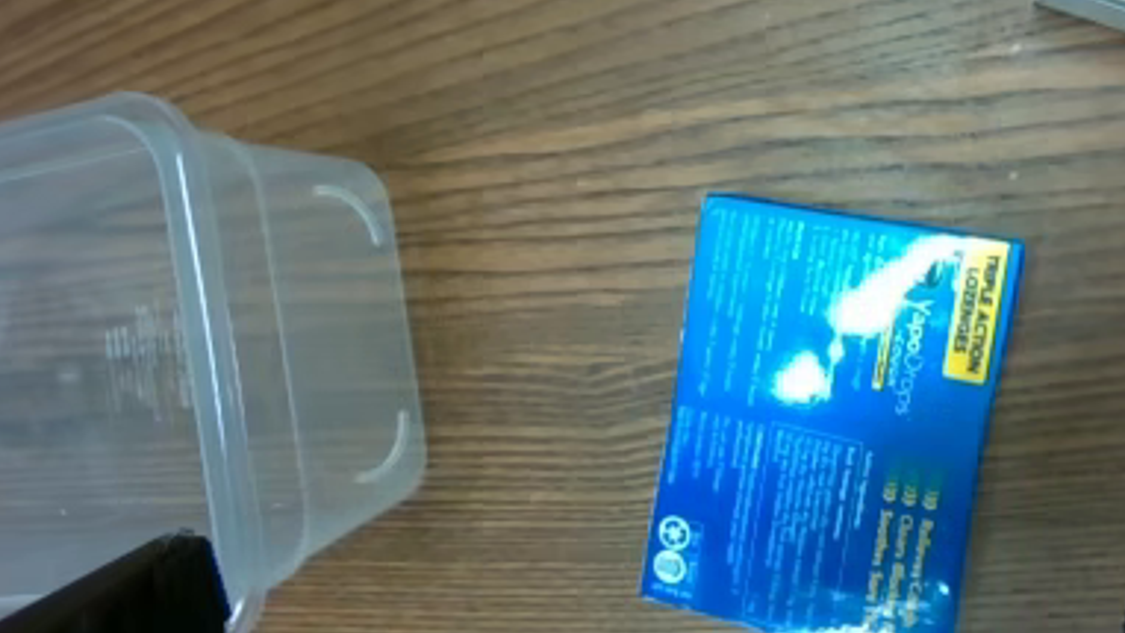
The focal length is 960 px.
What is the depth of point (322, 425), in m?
0.26
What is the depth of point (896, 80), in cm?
26.4
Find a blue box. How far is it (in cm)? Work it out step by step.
Location: (843, 307)
Edges: (676, 410), (977, 463)
Apparent size = √((977 − 676)² + (463 − 410)²) = 306 px
Actual size ≈ 7.7 cm
Distance from the camera = focal length × actual size / apparent size = 960 × 7.7 / 306 = 24.2 cm
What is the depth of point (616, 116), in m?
0.29
